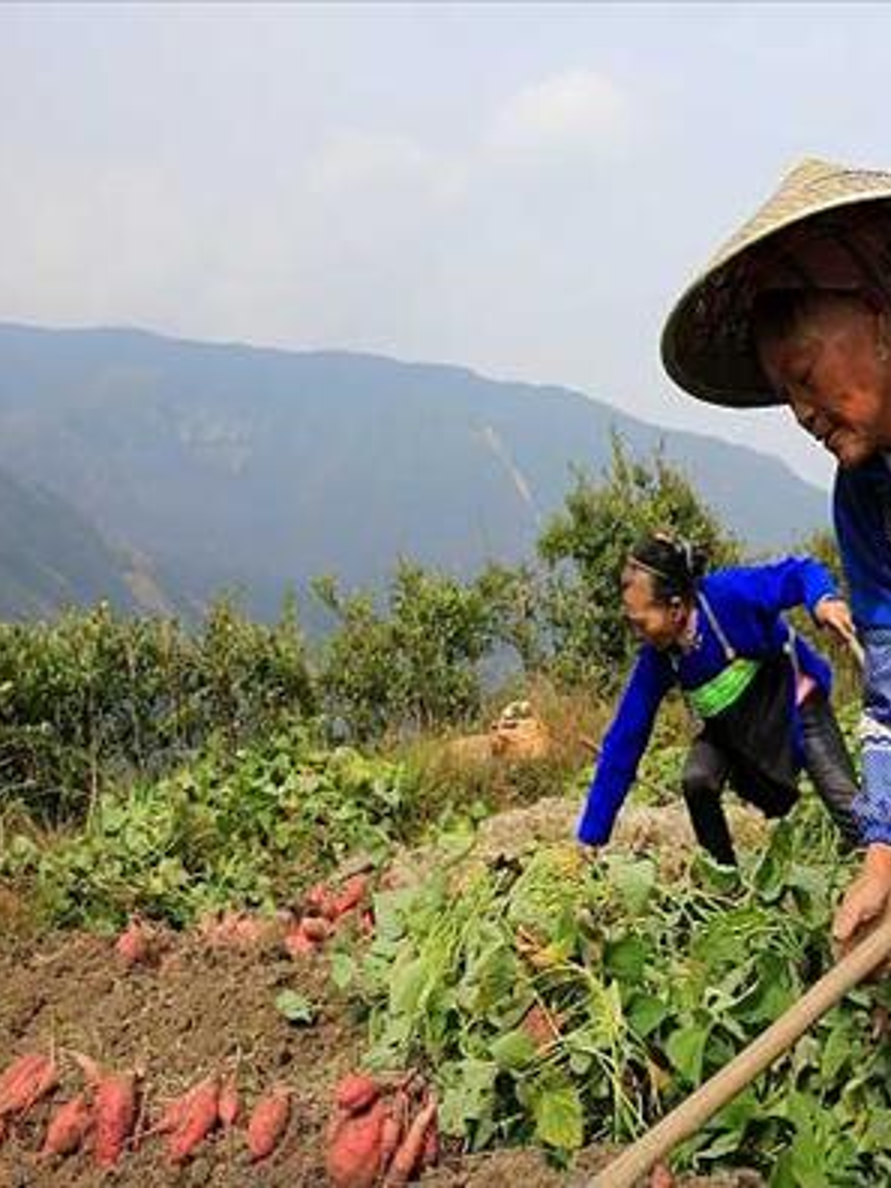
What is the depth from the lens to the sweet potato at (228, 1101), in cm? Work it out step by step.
Edges: (230, 1074), (230, 1127)
Actual size parallel to the image plane ~ 11.1 cm
Size in pixels = 1127 - 1074 = 53 px
Focal length ~ 1360 px
Depth = focal length * actual size / size in pixels = 1360 * 11.1 / 53 = 284.8 cm
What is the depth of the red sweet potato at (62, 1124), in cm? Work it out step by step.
Edges: (80, 1093), (57, 1155)
Actual size parallel to the image plane ~ 14.1 cm
Size in pixels = sqrt((80 - 57)**2 + (1155 - 1093)**2) = 66 px
Depth = focal length * actual size / size in pixels = 1360 * 14.1 / 66 = 290.5 cm
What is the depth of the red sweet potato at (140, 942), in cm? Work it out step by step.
Edges: (137, 918), (137, 966)
Actual size parallel to the image plane ~ 13.3 cm
Size in pixels = 966 - 918 = 48 px
Depth = focal length * actual size / size in pixels = 1360 * 13.3 / 48 = 376.8 cm
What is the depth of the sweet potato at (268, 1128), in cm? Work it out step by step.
Edges: (277, 1087), (258, 1160)
Actual size parallel to the image plane ~ 15.4 cm
Size in pixels = sqrt((277 - 258)**2 + (1160 - 1087)**2) = 75 px
Depth = focal length * actual size / size in pixels = 1360 * 15.4 / 75 = 279.3 cm
